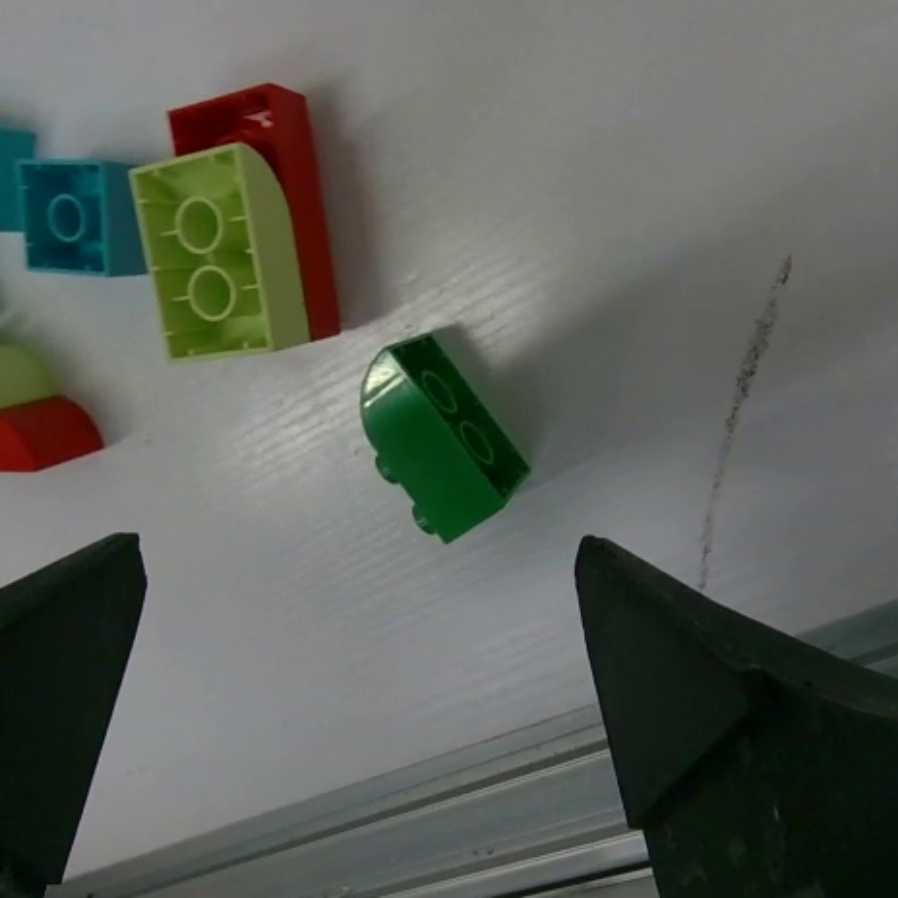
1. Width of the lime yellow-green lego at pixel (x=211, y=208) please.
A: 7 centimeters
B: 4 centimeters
B
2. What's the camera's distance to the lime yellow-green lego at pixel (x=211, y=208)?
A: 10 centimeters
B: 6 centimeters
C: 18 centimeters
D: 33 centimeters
C
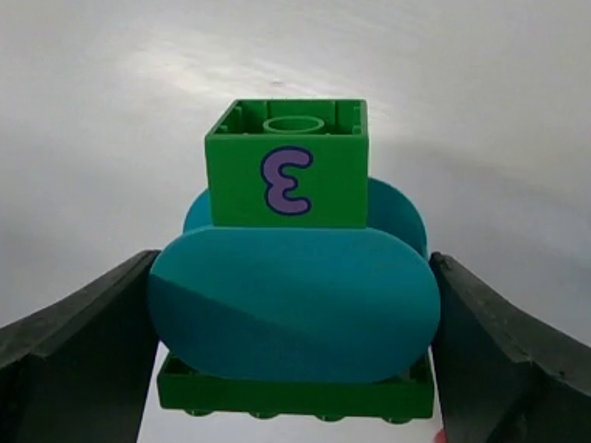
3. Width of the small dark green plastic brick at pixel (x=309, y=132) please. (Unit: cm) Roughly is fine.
3 centimeters
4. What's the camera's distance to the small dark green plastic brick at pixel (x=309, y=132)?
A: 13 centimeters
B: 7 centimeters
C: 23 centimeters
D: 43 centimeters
A
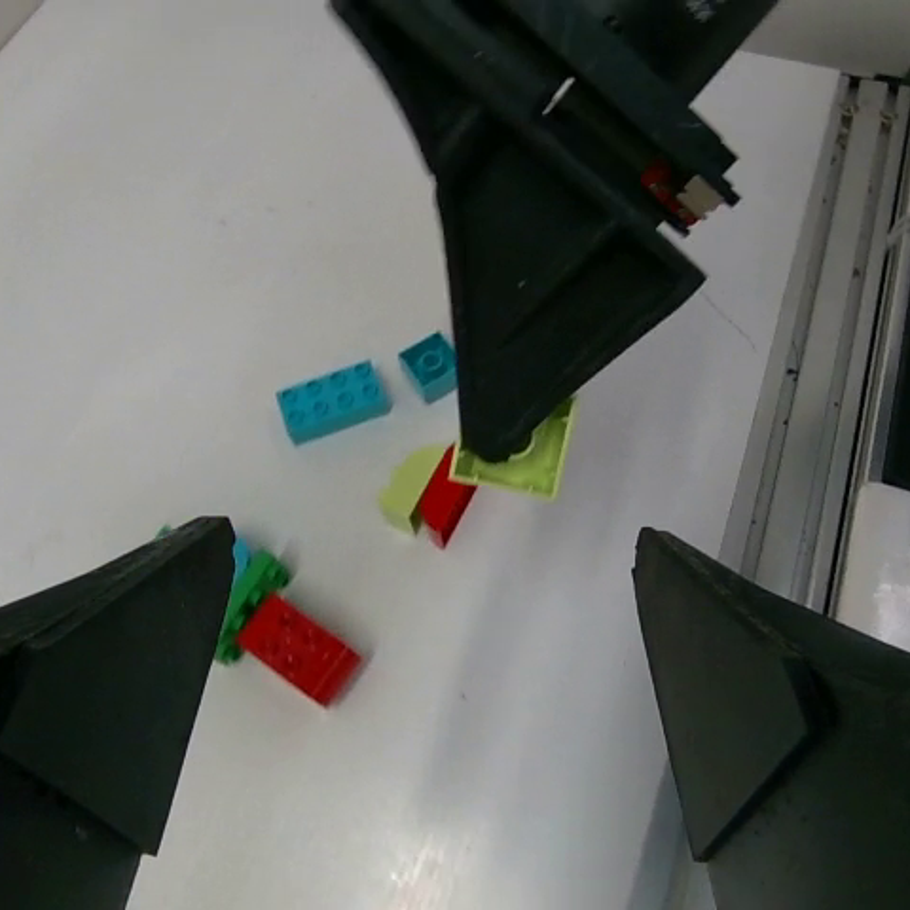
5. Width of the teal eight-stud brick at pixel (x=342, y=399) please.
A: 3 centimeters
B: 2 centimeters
A
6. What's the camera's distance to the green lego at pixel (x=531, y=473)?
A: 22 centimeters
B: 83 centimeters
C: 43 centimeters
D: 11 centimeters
A
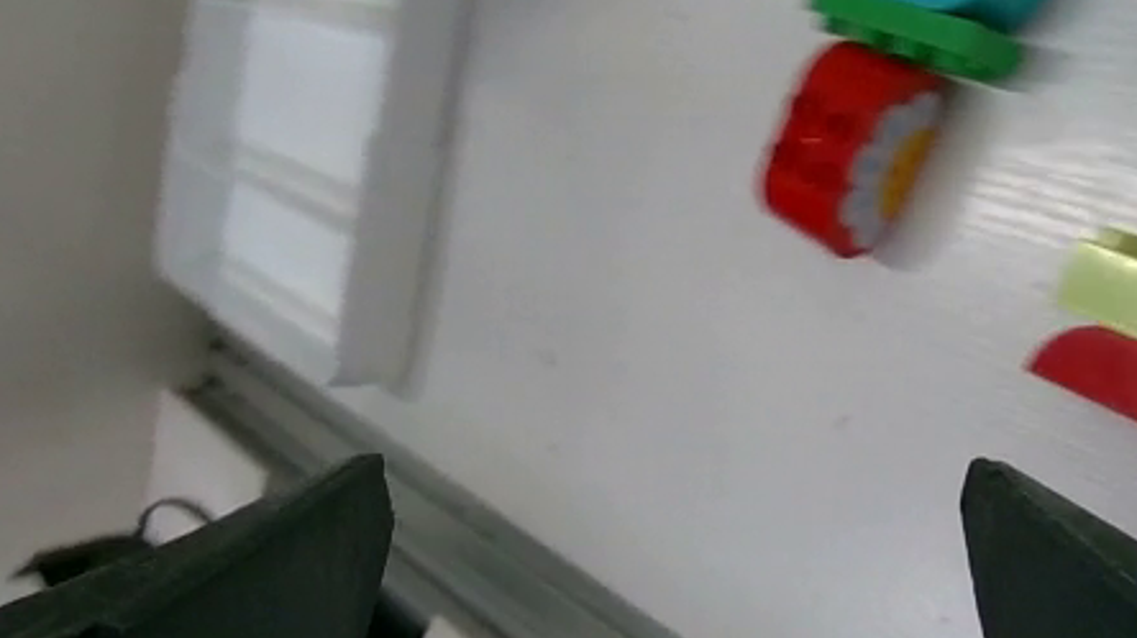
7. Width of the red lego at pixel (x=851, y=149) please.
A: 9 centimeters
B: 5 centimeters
B
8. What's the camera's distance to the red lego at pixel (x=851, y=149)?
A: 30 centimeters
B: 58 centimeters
A
